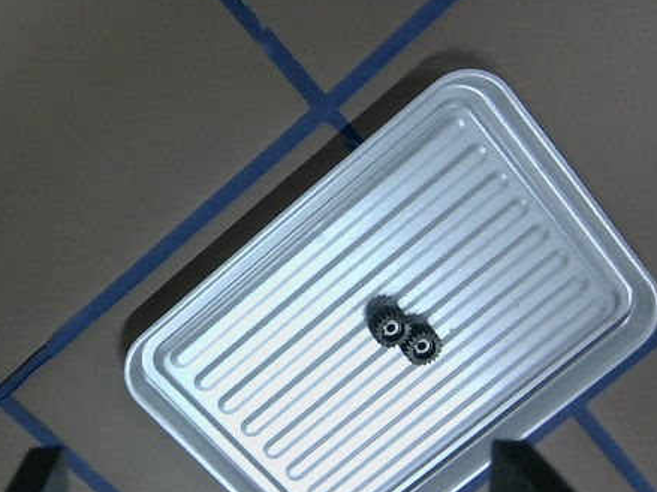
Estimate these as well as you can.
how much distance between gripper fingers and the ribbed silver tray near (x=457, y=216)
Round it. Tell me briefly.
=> Estimated at 26 centimetres.
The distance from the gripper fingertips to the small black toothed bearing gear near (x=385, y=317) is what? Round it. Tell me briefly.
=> It measures 24 centimetres.
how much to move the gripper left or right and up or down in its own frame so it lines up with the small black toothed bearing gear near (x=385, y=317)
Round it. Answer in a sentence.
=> Move the gripper 8 centimetres to the right and 2 centimetres down.
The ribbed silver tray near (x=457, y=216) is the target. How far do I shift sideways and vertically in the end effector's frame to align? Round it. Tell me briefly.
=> It's 12 centimetres to the right and 3 centimetres up.
